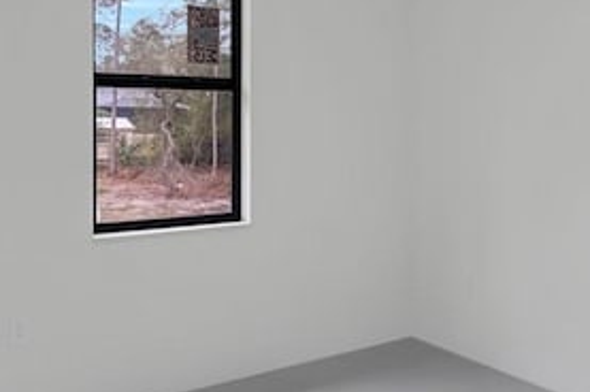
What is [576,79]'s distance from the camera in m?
3.36

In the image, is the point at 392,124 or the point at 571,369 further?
the point at 392,124

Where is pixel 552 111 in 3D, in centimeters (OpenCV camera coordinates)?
(127, -42, 349)

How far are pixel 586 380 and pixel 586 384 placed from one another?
0.06ft

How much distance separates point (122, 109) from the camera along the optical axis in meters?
3.48

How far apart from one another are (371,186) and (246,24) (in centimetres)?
121

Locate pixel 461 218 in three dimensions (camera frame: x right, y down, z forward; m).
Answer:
(0.94, 0.12, 4.07)

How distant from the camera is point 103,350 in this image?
11.1 ft

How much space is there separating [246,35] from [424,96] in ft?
3.87

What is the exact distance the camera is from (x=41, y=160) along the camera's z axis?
3.16 metres

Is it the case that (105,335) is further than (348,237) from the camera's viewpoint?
No

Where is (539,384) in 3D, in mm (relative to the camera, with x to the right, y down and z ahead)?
(1225, 928, 3667)

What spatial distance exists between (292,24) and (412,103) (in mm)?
952

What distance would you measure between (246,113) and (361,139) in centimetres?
77

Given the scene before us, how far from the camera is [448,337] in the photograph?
4208mm

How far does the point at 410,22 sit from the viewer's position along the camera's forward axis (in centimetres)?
428

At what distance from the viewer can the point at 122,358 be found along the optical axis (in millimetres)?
3450

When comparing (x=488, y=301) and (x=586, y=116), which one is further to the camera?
(x=488, y=301)

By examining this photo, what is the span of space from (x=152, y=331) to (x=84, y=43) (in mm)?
1377

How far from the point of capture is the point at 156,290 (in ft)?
11.6

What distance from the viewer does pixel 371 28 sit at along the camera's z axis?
4.14 metres
